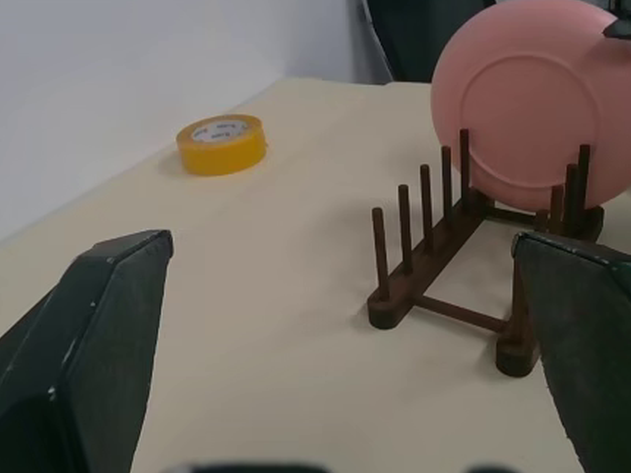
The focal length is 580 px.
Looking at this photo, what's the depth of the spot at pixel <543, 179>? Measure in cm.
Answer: 44 cm
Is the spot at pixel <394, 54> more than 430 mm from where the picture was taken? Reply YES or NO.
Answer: YES
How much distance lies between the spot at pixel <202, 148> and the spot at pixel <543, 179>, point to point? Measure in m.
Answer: 0.36 m
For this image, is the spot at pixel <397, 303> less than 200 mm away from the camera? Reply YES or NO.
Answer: NO
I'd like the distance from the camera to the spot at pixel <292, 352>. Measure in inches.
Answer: 15 in
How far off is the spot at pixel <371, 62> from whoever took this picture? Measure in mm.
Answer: 1098 mm
